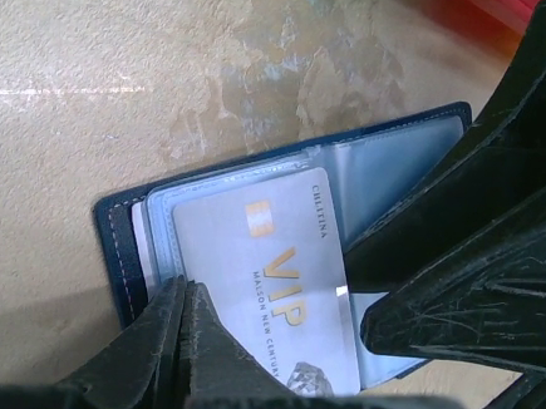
Input: Fingertips to the pale VIP card at (260, 244): how far?
Output: roughly 2.9cm
